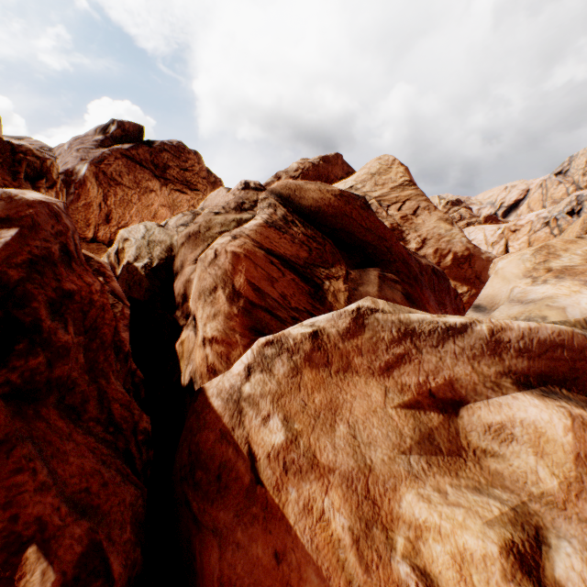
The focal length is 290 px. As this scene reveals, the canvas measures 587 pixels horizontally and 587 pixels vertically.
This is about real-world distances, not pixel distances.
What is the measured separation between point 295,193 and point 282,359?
8322 millimetres

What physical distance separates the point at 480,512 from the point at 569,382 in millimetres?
1987

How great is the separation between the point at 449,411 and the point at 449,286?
42.8ft

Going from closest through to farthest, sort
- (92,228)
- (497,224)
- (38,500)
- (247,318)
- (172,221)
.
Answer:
(38,500) < (247,318) < (172,221) < (92,228) < (497,224)

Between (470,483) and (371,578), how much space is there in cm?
166

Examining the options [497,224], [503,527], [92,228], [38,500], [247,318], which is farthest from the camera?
[497,224]

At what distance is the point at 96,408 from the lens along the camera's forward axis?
484 centimetres

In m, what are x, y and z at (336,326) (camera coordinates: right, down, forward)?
(0.73, 0.56, 5.05)

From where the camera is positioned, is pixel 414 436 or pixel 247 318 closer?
pixel 414 436

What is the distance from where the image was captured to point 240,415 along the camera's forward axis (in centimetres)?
459

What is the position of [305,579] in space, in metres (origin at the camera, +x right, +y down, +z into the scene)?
(0.15, 3.51, 3.61)

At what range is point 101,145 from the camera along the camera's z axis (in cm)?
3009

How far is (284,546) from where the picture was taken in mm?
3783

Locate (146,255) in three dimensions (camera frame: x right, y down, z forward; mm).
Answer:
(-6128, -1585, 12219)

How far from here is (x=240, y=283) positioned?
25.4ft

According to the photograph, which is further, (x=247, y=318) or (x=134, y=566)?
(x=247, y=318)

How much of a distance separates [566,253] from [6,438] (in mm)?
9075

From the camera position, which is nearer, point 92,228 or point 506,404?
point 506,404

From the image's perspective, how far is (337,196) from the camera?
1170 centimetres

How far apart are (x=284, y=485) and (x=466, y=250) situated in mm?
36605

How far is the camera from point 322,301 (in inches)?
364

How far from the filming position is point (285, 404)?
457 cm

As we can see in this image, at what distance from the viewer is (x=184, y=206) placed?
110 feet
